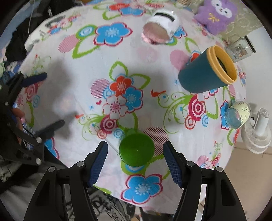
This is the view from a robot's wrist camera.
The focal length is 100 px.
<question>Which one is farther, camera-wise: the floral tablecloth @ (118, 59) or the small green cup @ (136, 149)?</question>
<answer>the floral tablecloth</answer>
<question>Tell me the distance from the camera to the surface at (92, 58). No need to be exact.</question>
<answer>7in</answer>
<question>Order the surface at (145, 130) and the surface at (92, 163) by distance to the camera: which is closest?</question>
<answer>the surface at (92, 163)</answer>
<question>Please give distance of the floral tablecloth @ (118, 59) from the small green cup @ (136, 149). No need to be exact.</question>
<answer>6in</answer>
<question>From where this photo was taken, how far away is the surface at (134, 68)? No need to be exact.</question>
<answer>7in</answer>
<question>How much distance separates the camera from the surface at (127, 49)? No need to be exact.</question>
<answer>7in</answer>
